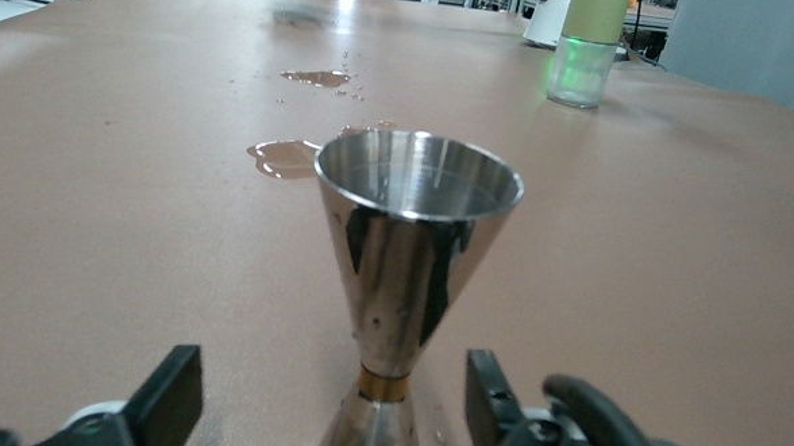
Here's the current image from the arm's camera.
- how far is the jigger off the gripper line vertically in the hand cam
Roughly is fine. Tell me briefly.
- Around 6 cm up, I think.
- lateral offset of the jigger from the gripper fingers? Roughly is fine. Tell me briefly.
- My estimate is 2 cm to the right.
